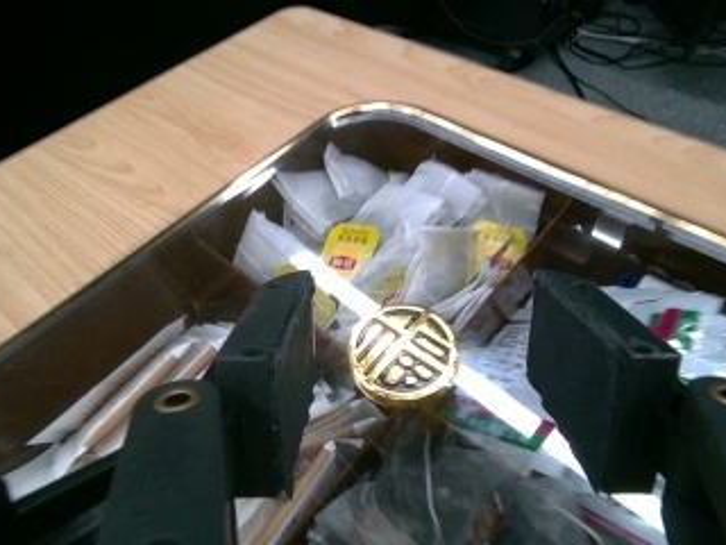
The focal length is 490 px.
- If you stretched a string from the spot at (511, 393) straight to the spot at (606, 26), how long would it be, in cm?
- 188 centimeters or so.
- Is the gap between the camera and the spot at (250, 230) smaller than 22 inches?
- Yes.
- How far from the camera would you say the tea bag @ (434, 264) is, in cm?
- The tea bag @ (434, 264) sits about 21 centimeters away.
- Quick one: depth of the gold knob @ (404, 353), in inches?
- I'd say 6 inches.
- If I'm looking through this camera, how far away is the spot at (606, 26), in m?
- Approximately 1.65 meters.
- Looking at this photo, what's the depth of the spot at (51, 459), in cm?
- Maybe 19 centimeters.
